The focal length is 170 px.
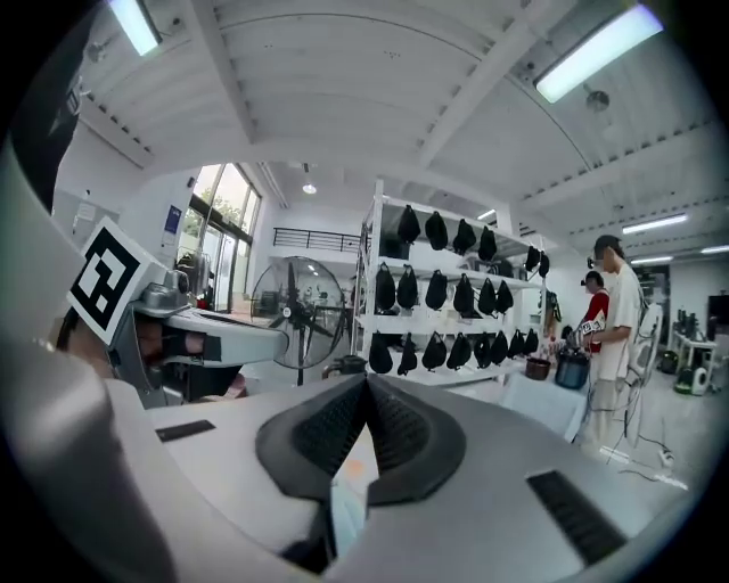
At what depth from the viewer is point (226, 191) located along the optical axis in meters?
3.600

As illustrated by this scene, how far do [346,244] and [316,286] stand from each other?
6.136 meters

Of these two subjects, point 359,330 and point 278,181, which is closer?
point 359,330

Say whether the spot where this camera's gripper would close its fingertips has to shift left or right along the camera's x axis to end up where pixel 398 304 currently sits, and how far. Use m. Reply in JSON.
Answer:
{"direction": "right", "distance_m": 0.205}

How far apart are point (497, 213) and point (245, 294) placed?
6.948 m

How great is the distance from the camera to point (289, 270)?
3.854ft

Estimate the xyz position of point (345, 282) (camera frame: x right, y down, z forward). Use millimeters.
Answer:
(-854, -229, 6640)

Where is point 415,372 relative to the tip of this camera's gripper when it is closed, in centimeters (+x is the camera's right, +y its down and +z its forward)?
(34.0, 53.8, 100.6)

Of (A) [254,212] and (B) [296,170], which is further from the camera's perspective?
(A) [254,212]

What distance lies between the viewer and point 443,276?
1.090 meters

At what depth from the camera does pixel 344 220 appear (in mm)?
6767

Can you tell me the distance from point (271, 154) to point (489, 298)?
8.253 ft

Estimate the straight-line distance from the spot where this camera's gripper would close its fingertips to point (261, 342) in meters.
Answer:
0.080

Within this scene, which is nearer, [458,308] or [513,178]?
[458,308]

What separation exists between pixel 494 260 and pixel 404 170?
1408mm

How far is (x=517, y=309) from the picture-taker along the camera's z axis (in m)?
1.872

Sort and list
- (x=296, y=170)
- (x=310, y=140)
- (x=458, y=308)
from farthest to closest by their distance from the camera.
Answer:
1. (x=296, y=170)
2. (x=310, y=140)
3. (x=458, y=308)

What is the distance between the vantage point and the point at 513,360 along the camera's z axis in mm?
1300

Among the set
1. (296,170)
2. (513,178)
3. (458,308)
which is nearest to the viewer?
(458,308)

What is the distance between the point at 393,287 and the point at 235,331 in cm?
93.4

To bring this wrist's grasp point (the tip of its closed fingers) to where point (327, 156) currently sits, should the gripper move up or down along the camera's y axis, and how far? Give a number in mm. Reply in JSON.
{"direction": "up", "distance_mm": 1468}

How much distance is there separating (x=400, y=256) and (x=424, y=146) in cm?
143.8

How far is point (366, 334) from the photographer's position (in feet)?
3.418

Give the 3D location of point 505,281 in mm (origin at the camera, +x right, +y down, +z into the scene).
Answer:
(1186, -61, 1252)

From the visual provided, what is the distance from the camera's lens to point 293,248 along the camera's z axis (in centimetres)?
658.1

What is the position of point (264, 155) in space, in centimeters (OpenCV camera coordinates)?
(-111.5, -144.9, 141.9)

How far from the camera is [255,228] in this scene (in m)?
5.545
